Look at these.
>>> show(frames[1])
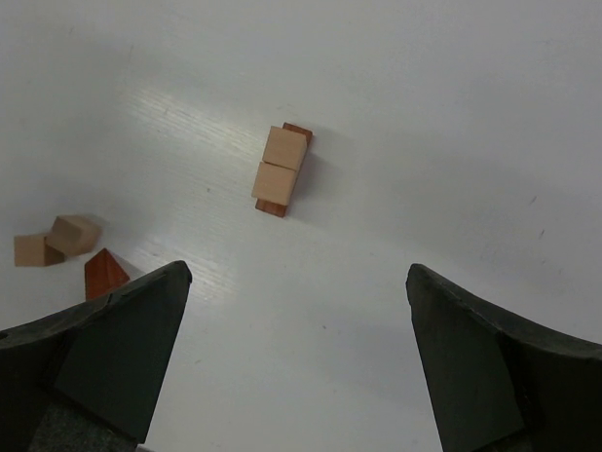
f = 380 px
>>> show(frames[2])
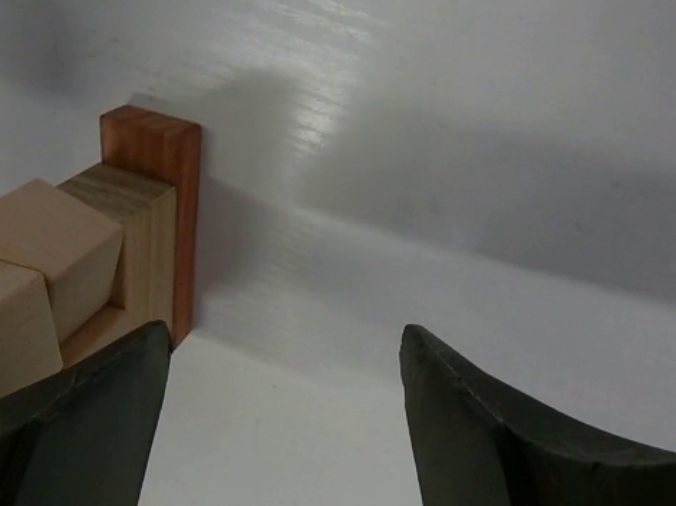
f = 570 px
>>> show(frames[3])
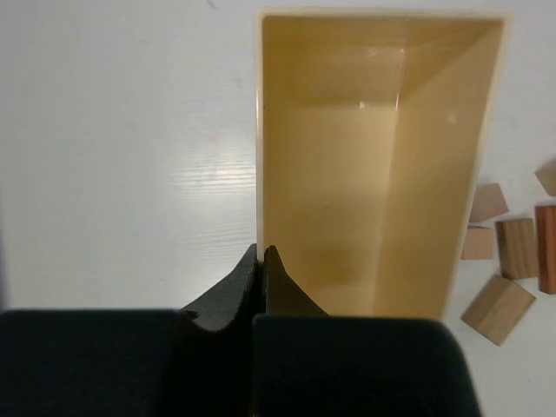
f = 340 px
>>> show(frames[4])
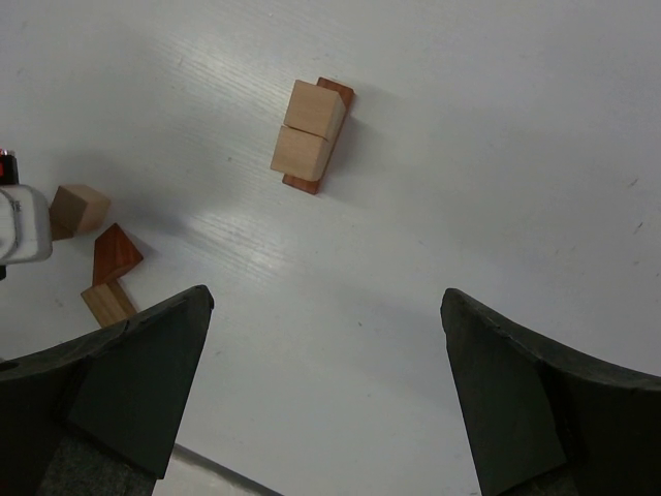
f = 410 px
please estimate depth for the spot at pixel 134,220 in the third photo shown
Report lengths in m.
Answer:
0.365 meters
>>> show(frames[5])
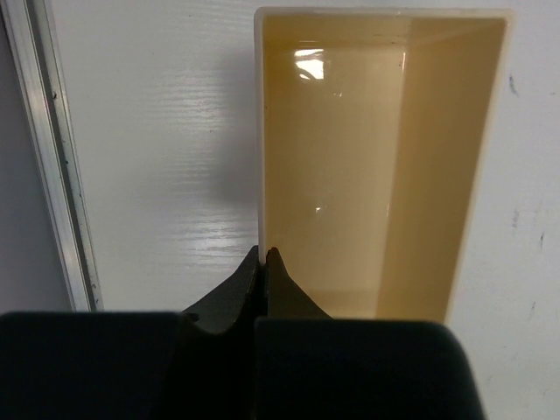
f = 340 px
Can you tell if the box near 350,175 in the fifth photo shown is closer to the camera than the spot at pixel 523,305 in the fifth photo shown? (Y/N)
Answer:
Y
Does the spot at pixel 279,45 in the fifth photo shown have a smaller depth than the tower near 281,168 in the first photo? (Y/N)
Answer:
Y
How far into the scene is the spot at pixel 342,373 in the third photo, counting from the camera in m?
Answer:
0.031 meters
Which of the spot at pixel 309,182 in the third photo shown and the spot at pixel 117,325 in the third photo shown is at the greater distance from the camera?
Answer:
the spot at pixel 309,182 in the third photo shown
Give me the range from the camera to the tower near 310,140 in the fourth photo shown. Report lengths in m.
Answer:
0.268 meters
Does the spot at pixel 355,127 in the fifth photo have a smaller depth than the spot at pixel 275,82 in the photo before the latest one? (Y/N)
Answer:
Y
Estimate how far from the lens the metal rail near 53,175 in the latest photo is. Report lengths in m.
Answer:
0.193 meters
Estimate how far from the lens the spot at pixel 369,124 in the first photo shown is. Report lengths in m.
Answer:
0.385 meters
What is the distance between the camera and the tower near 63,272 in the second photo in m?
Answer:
0.132 meters
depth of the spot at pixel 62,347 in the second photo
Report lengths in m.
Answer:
0.147 meters
